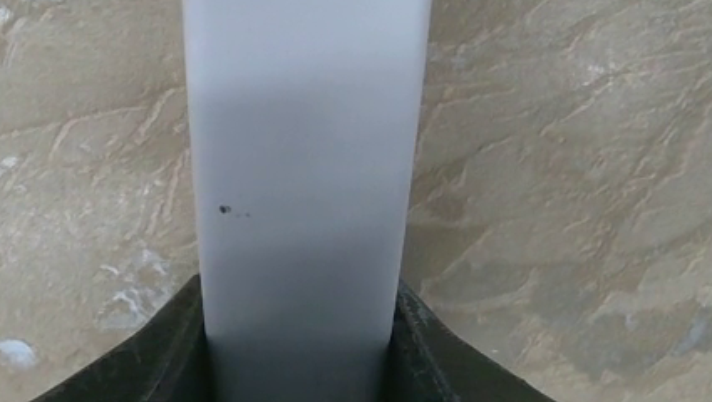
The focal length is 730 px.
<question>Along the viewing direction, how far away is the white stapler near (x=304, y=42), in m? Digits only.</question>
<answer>0.081</answer>
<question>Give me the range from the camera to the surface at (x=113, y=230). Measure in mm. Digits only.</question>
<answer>143</answer>
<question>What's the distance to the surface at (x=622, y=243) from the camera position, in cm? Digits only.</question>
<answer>15.3</answer>
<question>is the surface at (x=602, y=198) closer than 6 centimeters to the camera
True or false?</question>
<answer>False.</answer>
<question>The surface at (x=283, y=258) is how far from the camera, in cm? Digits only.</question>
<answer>9.8</answer>
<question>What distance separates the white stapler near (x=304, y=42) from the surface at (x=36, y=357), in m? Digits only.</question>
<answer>0.109</answer>
